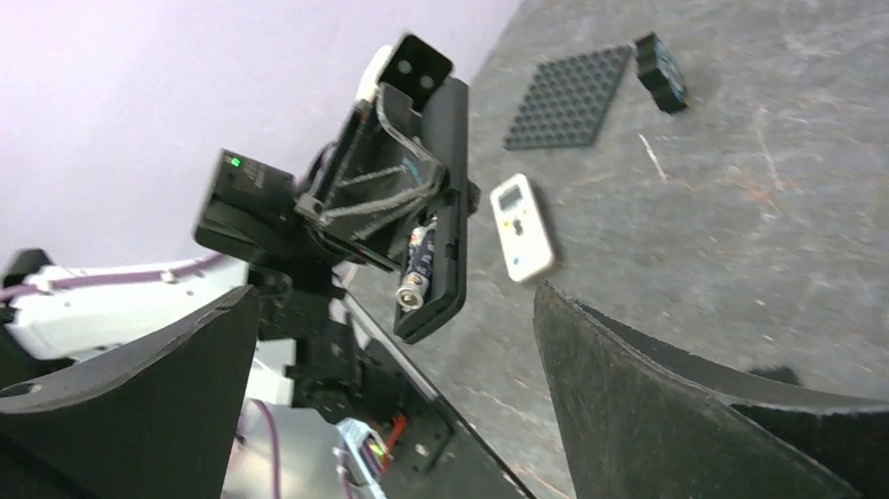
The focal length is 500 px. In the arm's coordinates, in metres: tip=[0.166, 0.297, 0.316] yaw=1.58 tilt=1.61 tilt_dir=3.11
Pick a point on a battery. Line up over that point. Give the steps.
Battery: pixel (414, 288)
Spot straight below the gripper: (753, 497)
Gap right in the picture ≈ -0.017 m
Gap up in the picture ≈ 0.025 m
Picture right, in the arm's axes = (cos(yaw), sin(yaw)) = (cos(1.58), sin(1.58)) = (-0.009, 1.000)
Picture up, in the arm's axes = (-sin(yaw), cos(yaw)) = (-1.000, -0.009)
Move = gap right × picture right + gap up × picture up = -0.017 × (-0.009, 1.000) + 0.025 × (-1.000, -0.009) = (-0.025, -0.017) m
New position = tip + move = (0.166, 0.297) + (-0.025, -0.017) = (0.141, 0.280) m
Length of the move = √((-0.025)² + (-0.017)²) = 0.030 m
Lined up already (within 0.02 m)? 0.030 ≥ 0.02, so no
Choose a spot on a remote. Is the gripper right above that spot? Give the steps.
Remote: pixel (528, 254)
Spot straight below the gripper: (753, 497)
Gap right in the picture ≈ -0.095 m
Gap up in the picture ≈ 0.239 m
Picture right, in the arm's axes = (cos(yaw), sin(yaw)) = (cos(1.58), sin(1.58)) = (-0.009, 1.000)
Picture up, in the arm's axes = (-sin(yaw), cos(yaw)) = (-1.000, -0.009)
Move = gap right × picture right + gap up × picture up = -0.095 × (-0.009, 1.000) + 0.239 × (-1.000, -0.009) = (-0.238, -0.097) m
New position = tip + move = (0.166, 0.297) + (-0.238, -0.097) = (-0.072, 0.200) m
Length of the move = √((-0.238)² + (-0.097)²) = 0.257 m
Lined up (within 0.02 m)? 0.257 ≥ 0.02, so no
